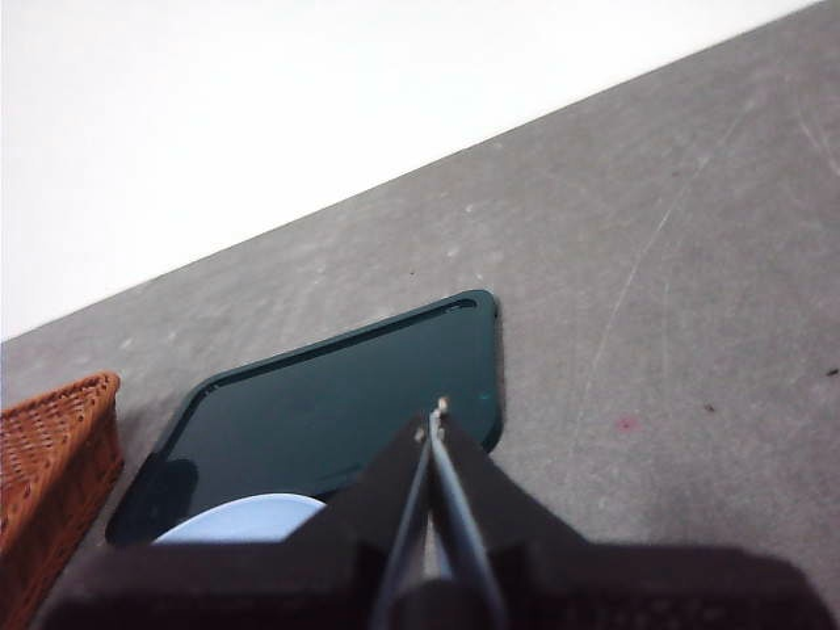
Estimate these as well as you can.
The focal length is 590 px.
**Question:** Check whether the brown wicker basket located at x=62, y=458 sits less than 20 in away from the jaw tips. Answer yes or no.
**Answer:** Yes.

